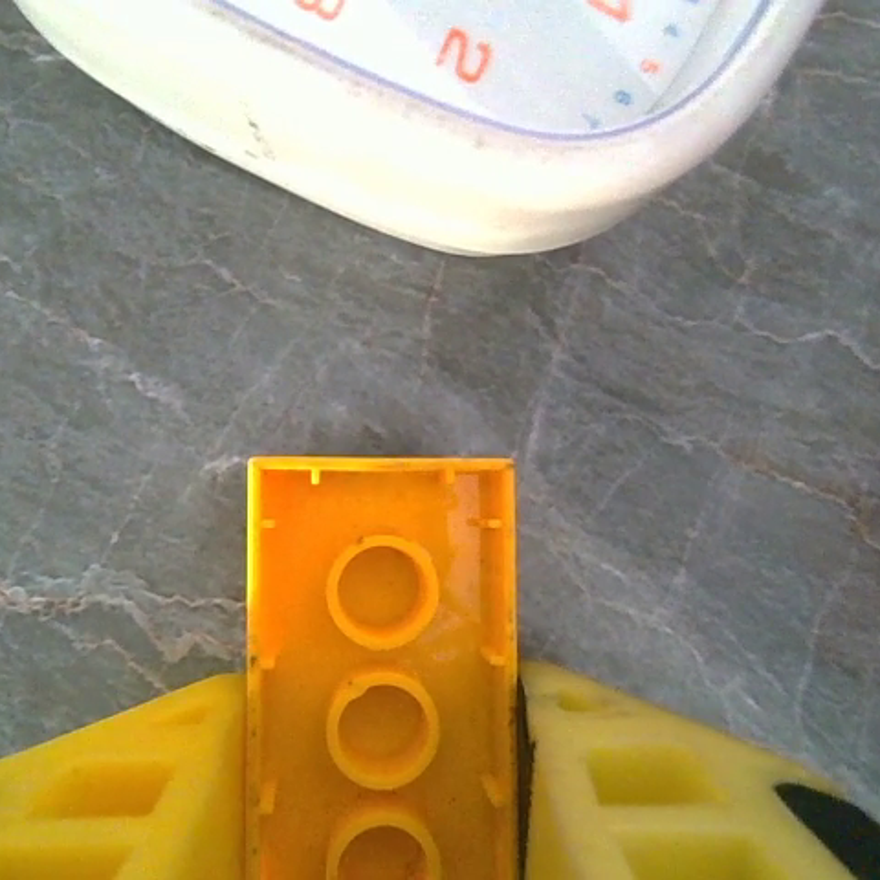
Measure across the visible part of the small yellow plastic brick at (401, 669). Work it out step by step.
True size ~ 3.2 cm
Edges: (248, 669), (516, 669)
Size in pixels = 516 - 248 = 268 px
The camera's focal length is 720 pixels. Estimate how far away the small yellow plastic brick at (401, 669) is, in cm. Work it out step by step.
Depth = focal length * true size / size in pixels = 720 * 3.2 / 268 = 8.6 cm
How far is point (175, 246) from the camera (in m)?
0.10
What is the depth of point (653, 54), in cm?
7.5
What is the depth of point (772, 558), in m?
0.10
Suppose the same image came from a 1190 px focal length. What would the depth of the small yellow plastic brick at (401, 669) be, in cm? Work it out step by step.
Depth = focal length * true size / size in pixels = 1190 * 3.2 / 268 = 14.2 cm
